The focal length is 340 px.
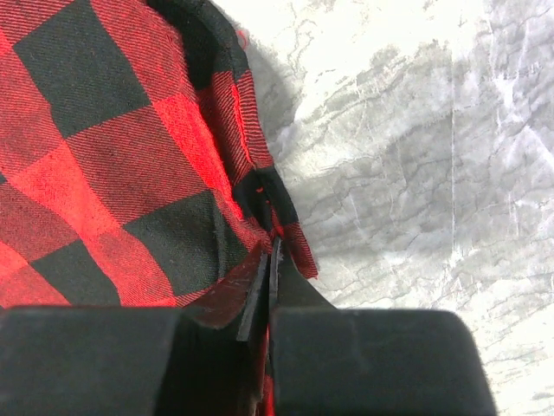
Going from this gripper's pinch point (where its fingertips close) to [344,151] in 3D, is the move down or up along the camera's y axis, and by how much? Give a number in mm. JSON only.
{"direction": "up", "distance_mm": 39}

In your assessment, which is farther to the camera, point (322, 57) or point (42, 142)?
point (42, 142)

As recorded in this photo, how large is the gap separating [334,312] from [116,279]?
0.17 meters

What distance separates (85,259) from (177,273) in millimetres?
53

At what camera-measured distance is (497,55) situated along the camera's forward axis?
0.11 meters

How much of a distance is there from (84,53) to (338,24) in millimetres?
91

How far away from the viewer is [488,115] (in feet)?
0.37

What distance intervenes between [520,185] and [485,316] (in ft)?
0.21

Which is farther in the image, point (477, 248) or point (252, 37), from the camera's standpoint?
point (477, 248)

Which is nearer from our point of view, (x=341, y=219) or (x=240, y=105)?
(x=240, y=105)

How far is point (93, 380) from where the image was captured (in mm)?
29

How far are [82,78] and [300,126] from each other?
0.273 feet

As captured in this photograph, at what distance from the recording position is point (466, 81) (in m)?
0.11

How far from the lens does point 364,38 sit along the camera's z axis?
11.0cm

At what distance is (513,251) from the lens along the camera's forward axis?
0.441ft

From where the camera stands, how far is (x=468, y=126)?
116mm

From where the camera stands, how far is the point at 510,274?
0.456 feet

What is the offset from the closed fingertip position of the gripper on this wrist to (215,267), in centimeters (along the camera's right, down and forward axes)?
(-2.5, 0.9, 0.4)

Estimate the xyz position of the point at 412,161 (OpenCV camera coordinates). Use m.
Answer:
(0.047, -0.016, 0.125)

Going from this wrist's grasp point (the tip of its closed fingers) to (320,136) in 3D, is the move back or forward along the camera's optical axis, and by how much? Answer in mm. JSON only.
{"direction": "back", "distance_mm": 23}

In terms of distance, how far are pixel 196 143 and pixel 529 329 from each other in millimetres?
165

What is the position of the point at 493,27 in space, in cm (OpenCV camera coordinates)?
(6.4, -5.5, 10.3)

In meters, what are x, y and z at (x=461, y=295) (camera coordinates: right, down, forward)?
(0.078, 0.039, 0.147)

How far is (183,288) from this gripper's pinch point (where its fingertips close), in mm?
48

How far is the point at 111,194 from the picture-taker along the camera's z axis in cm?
14.3
